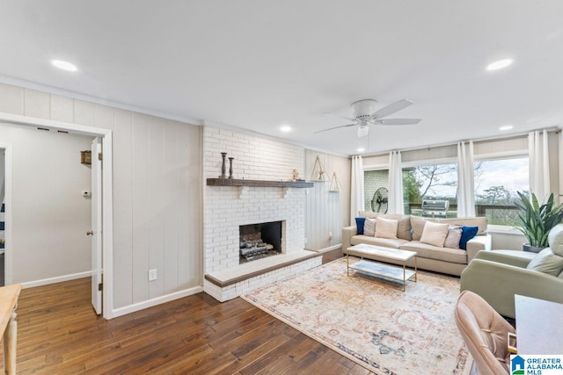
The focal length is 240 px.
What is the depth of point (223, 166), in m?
3.457
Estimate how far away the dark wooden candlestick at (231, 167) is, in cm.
349.0
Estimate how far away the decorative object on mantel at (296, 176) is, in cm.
456.6
